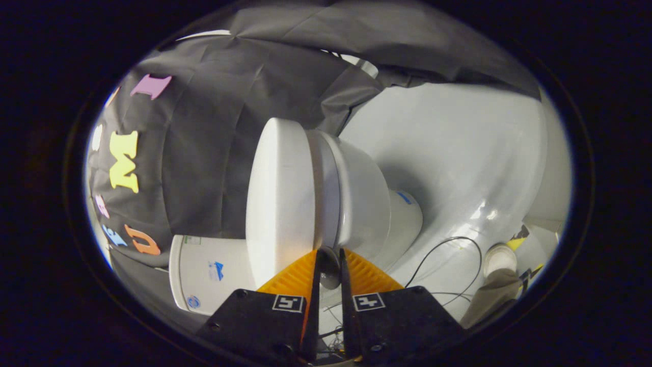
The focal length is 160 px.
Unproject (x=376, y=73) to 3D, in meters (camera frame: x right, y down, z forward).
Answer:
(0.282, -0.798, 0.751)

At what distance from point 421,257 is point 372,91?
909mm

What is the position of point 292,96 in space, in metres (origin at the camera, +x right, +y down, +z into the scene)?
(-0.211, -0.562, 0.756)

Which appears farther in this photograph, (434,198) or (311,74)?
(311,74)

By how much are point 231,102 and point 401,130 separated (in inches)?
32.83

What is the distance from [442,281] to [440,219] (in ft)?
0.81

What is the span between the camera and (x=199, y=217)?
30.34 inches

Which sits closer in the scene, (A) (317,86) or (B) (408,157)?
(B) (408,157)

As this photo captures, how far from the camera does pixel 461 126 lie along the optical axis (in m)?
0.38

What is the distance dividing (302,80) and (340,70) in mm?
215

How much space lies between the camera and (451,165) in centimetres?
41.7

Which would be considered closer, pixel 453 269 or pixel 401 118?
pixel 453 269

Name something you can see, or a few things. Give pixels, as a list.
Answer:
- toilet lid (279, 204)
- thin black cable (434, 247)
- seat (320, 193)

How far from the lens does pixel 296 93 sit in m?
0.75

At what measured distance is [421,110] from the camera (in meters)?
0.52

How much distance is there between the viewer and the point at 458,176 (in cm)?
39.4

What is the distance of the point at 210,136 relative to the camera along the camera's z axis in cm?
64.3

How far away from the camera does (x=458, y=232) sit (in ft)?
1.18
